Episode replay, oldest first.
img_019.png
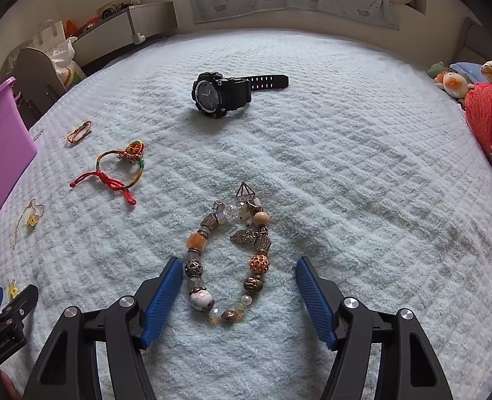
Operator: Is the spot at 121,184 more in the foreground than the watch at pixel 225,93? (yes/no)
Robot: yes
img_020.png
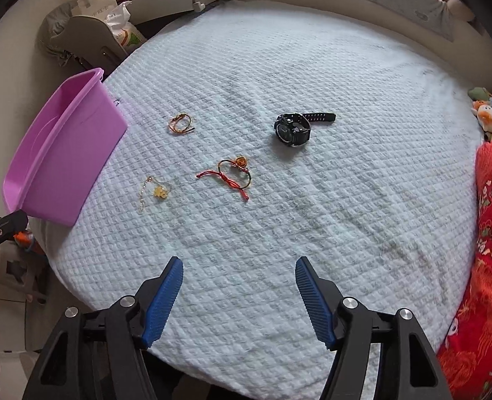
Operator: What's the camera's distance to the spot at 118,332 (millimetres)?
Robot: 53 mm
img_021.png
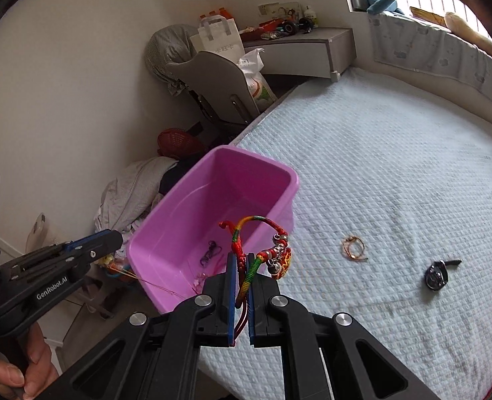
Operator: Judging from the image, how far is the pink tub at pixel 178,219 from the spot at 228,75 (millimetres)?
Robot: 625 mm
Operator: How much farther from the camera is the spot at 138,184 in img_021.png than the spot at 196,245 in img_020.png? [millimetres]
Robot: 712 mm
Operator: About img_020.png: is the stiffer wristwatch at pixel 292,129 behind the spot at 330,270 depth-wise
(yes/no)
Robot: yes
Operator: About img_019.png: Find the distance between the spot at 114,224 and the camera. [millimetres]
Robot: 132 mm
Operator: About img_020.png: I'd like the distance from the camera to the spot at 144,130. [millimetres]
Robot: 430 mm
